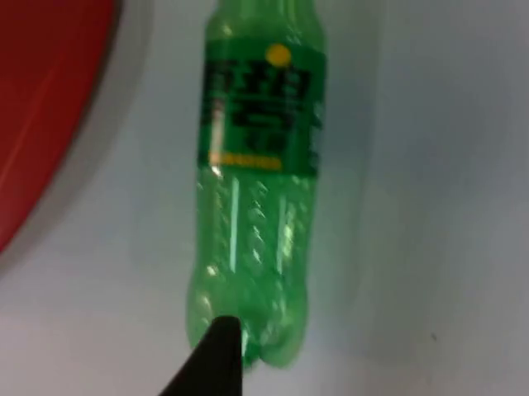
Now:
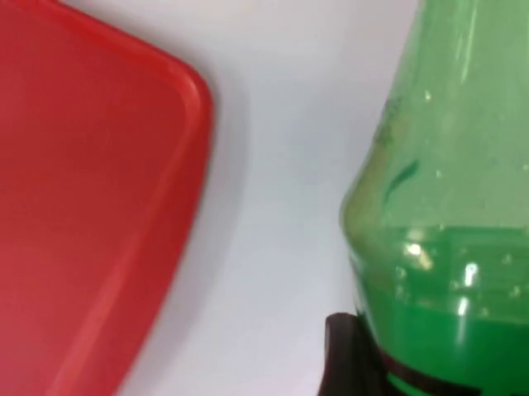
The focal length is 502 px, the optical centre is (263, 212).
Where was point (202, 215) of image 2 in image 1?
[118, 33]
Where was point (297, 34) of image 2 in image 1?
out of view
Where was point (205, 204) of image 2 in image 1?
[120, 24]
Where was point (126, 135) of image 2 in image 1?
out of view
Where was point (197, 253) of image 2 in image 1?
[112, 66]
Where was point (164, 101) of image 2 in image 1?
out of view
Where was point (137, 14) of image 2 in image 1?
out of view
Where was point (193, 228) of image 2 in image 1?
[109, 43]
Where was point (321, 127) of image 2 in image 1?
out of view
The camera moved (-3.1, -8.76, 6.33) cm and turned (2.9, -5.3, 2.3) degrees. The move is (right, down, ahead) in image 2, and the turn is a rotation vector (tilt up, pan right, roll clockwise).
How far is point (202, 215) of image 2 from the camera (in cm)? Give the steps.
Same point in image 1: (118, 33)
Lens distortion: small
With the camera's turn undone = (118, 33) rotated by (-2.9, 5.3, -2.3) degrees = (163, 70)
Disparity in y = 70 - 215 = -145 px
Pixels from centre = 70 - 212 = -142 px
Depth = (focal length * move down - pixels from centre * move ahead) / disparity = (502 * (-8.76) - (-142) * 6.33) / (-145) = (-4397.52 - (-898.86)) / (-145) = -3498.66 / (-145) = 24.1 cm
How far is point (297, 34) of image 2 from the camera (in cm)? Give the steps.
Same point in image 1: out of view, so can't triangulate
Depth ~ 23.2 cm
